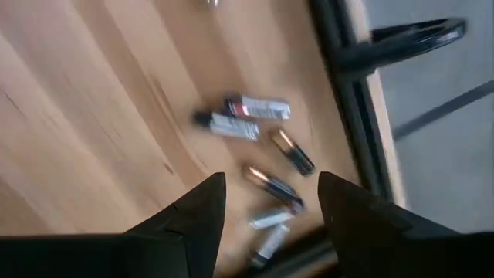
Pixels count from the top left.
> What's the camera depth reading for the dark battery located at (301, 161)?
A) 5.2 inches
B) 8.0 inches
B
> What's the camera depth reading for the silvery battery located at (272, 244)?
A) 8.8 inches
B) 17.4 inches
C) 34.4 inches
A
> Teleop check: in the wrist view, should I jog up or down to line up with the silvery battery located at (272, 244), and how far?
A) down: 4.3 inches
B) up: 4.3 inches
A
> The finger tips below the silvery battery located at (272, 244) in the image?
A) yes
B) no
B
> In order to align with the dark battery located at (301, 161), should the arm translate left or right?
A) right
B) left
A
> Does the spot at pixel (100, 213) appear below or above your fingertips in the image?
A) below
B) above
A
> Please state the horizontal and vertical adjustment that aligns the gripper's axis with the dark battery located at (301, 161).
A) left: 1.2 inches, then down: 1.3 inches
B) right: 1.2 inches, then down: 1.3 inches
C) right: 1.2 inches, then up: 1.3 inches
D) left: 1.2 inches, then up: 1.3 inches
B
